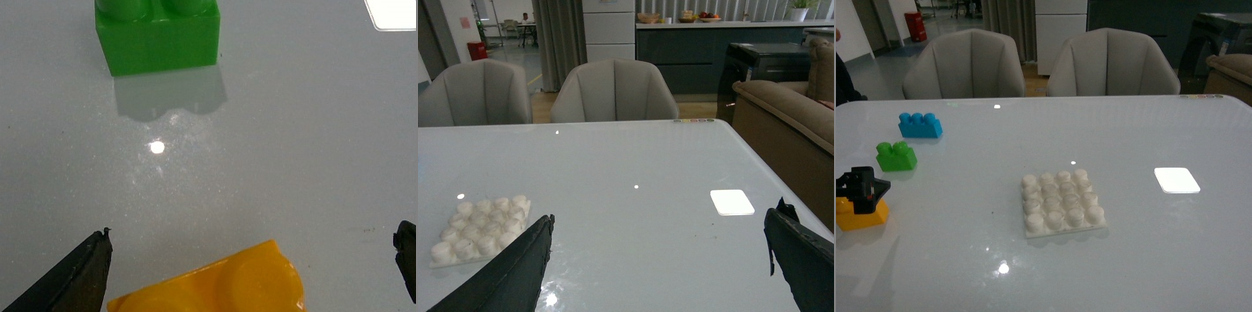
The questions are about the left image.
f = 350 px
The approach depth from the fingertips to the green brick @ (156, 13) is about 11.0 cm.
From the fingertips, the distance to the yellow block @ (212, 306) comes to 2.8 cm.
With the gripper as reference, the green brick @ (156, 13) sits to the left.
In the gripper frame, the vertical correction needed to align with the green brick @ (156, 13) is 4.1 cm up.
